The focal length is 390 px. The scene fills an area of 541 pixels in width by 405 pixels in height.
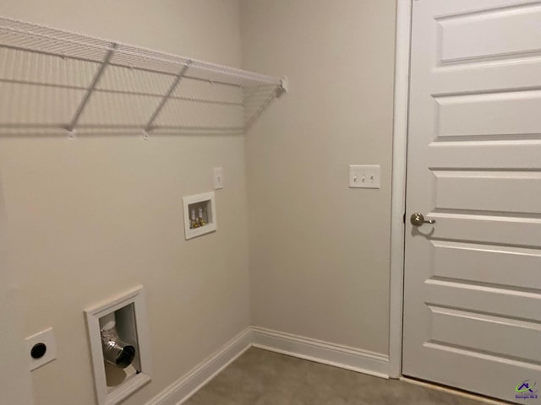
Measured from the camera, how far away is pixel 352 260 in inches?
86.9

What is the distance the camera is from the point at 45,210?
4.51ft

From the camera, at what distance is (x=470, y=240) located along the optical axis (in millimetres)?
1905

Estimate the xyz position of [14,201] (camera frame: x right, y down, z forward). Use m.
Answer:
(-0.85, 0.00, 1.29)

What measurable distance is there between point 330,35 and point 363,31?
180 millimetres

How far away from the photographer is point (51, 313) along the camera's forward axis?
4.64ft

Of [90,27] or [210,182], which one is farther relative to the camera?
[210,182]

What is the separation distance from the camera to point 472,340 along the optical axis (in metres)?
1.97

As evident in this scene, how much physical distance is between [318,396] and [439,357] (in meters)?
0.68

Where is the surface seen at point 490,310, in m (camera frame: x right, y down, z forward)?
(1.09, 0.54, 1.91)

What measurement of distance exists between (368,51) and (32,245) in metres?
1.76

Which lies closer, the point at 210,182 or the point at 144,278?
the point at 144,278

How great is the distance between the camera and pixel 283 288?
96.7 inches

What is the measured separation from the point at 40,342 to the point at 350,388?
5.06 feet

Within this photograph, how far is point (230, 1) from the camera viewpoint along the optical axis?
88.4 inches

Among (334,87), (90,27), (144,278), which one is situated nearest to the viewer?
(90,27)

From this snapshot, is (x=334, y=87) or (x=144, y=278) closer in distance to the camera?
(x=144, y=278)

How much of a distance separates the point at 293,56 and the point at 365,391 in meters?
1.90

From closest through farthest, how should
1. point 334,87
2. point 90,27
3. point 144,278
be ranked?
point 90,27, point 144,278, point 334,87

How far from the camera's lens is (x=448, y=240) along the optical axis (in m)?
1.97

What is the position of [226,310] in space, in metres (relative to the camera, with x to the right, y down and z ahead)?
(-0.27, 0.66, 2.38)

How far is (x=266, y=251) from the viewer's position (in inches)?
97.7

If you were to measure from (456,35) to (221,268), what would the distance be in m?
1.73
